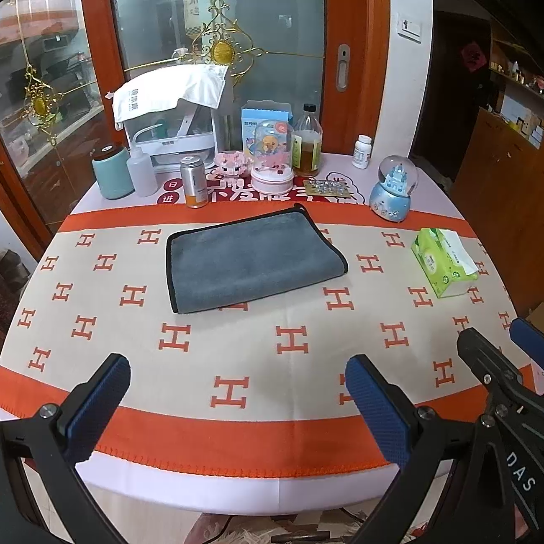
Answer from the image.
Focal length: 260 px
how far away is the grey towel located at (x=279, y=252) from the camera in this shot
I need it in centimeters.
It's roughly 45.4 centimeters from the lens.

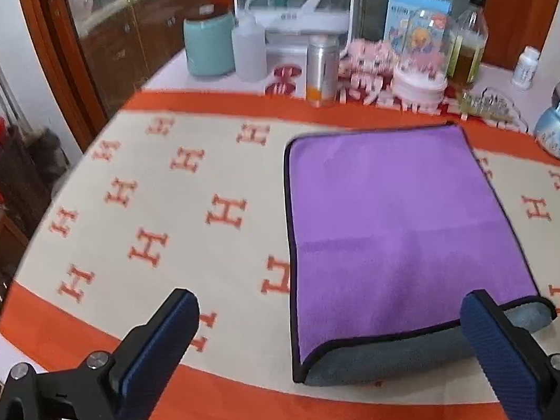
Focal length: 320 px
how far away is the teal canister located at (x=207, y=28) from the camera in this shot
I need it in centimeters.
It's roughly 50.7 centimeters from the lens.

